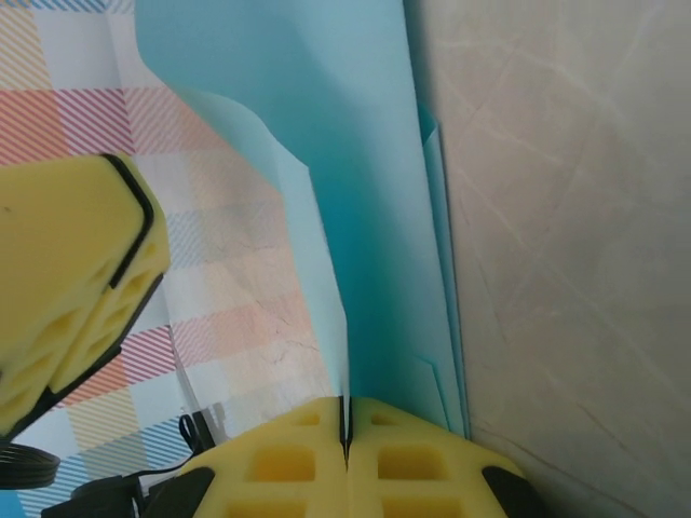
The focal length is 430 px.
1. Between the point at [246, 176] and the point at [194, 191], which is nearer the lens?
the point at [246, 176]
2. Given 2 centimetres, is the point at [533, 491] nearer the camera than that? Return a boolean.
false
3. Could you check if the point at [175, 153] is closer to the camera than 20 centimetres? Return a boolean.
false
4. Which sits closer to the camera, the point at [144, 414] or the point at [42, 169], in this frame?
the point at [42, 169]
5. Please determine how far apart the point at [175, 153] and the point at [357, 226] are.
22.7 centimetres
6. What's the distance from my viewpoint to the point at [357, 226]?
8.4 centimetres
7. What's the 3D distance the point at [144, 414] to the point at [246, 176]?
65.5 centimetres
